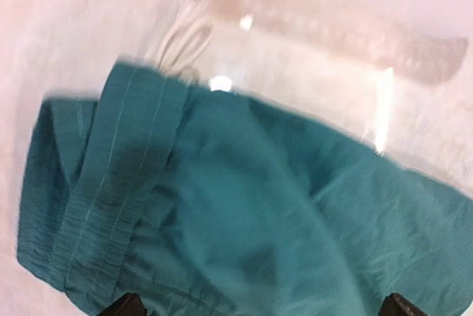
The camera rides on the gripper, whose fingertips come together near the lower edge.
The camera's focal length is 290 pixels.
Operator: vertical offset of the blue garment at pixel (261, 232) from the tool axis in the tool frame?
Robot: down by 35 mm
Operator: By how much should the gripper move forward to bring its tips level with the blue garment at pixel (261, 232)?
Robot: 91 mm
